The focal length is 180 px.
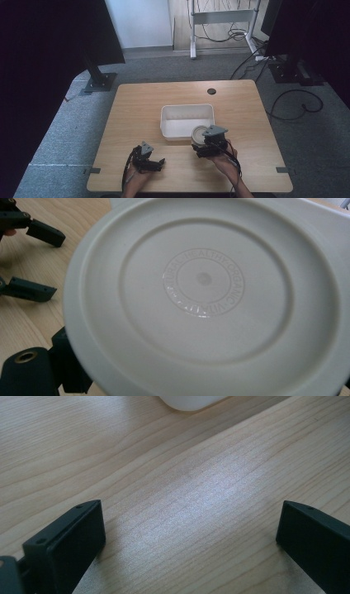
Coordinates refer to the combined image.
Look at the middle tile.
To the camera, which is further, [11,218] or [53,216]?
[53,216]

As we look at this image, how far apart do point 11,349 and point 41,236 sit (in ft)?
0.492

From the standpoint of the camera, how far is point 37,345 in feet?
0.593

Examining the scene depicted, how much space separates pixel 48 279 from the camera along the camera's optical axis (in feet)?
0.754

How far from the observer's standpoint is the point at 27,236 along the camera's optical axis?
27.3 centimetres

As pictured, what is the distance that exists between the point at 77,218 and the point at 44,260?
0.102 meters

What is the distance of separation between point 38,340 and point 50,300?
50mm

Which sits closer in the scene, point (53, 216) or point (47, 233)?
point (47, 233)

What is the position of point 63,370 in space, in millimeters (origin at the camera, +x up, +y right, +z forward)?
(-26, -39, 63)

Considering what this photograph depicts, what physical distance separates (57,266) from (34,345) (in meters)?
0.111

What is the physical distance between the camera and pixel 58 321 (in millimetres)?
196

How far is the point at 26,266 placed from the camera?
0.241 metres

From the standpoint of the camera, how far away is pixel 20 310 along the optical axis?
202mm

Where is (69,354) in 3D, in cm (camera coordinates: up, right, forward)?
(-2.0, -3.7, 6.2)

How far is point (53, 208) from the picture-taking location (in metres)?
0.319

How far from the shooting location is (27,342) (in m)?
0.182
